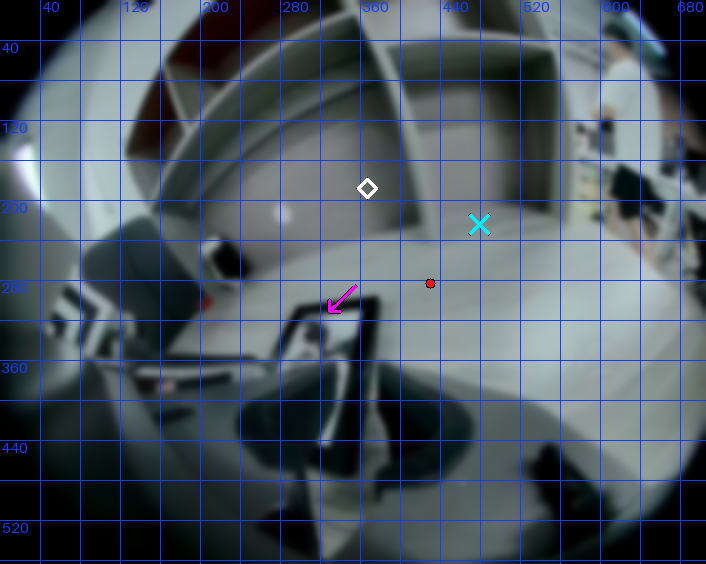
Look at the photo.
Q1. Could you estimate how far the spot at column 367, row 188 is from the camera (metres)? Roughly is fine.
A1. 0.31 m

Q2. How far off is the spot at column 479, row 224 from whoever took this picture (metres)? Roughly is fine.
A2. 0.24 m

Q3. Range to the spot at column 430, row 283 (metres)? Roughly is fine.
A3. 0.18 m

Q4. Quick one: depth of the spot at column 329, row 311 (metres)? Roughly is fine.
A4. 0.19 m

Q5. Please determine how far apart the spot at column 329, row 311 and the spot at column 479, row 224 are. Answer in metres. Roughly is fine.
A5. 0.28 m

